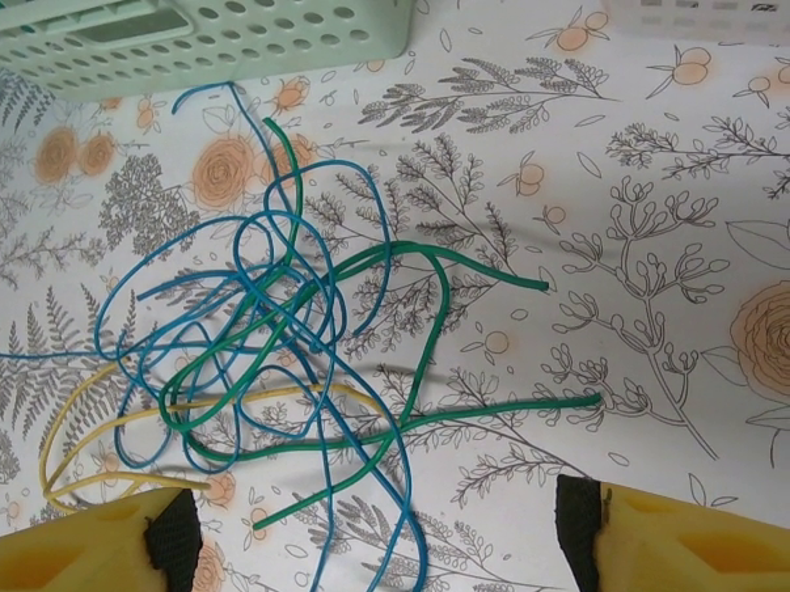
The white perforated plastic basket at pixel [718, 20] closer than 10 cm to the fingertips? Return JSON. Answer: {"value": false}
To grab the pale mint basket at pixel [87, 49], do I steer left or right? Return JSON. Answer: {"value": "left"}
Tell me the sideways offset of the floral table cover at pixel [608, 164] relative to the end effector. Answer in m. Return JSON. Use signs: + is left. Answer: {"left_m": -0.090}
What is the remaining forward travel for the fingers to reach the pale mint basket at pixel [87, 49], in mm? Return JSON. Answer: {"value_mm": 223}
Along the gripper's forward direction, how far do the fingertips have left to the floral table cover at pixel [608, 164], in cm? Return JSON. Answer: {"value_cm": 13.1}
